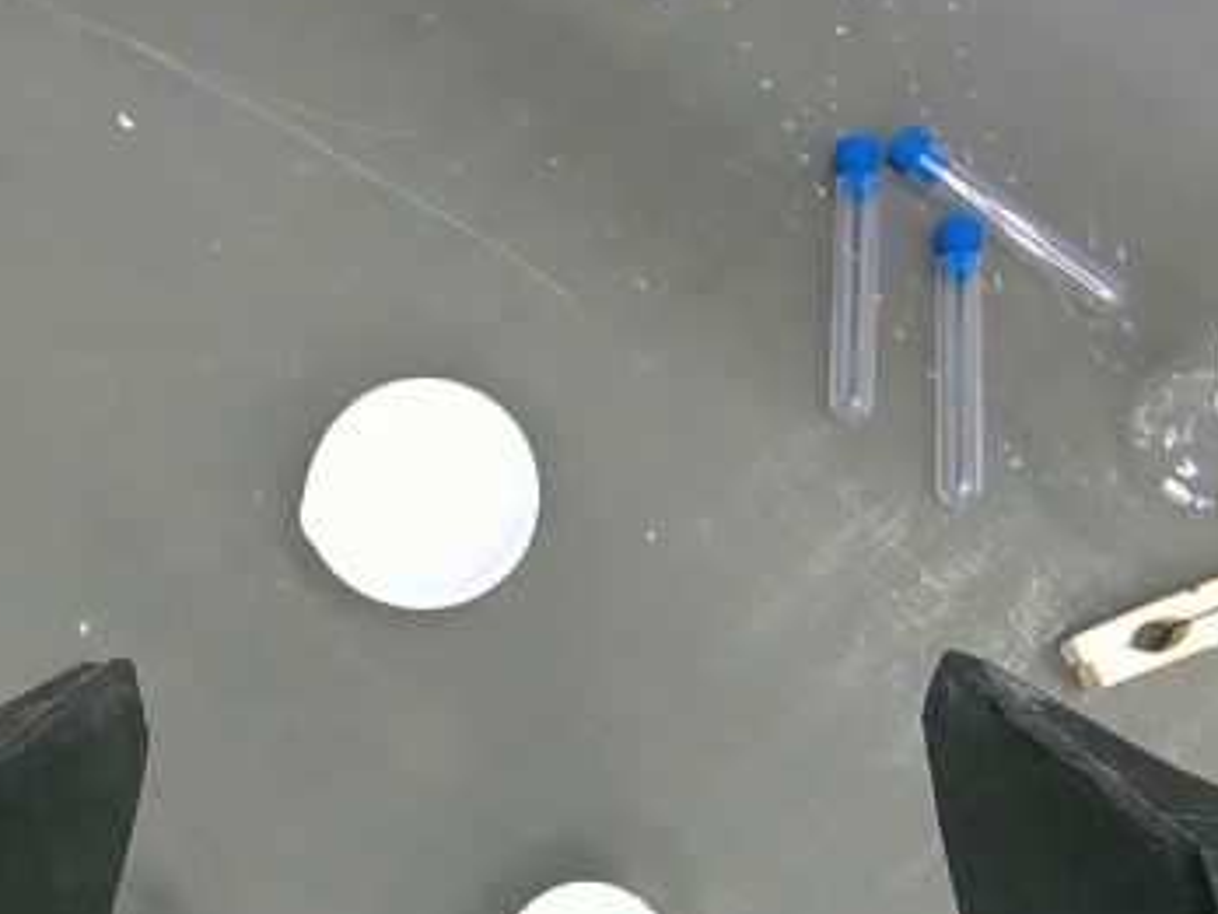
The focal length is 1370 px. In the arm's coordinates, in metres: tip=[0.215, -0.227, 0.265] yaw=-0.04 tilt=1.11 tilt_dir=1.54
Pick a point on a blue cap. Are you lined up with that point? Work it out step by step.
Blue cap: at (915, 152)
Spot straight below the gripper: (543, 793)
Error right in the picture ~ 0.113 m
Error up in the picture ~ 0.192 m
Picture right, in the arm's axes = (cos(yaw), sin(yaw)) = (cos(-0.04), sin(-0.04)) = (0.999, -0.040)
Picture up, in the arm's axes = (-sin(yaw), cos(yaw)) = (0.040, 0.999)
Move = error right * picture right + error up * picture up = 0.113 * (0.999, -0.040) + 0.192 * (0.040, 0.999) = (0.121, 0.187) m
Goal = tip + move = (0.215, -0.227) + (0.121, 0.187) = (0.336, -0.040) m
Distance to move = sqrt(0.121**2 + 0.187**2) = 0.223 m
Lined up (within 0.02 m)? 0.223 >= 0.02, so no
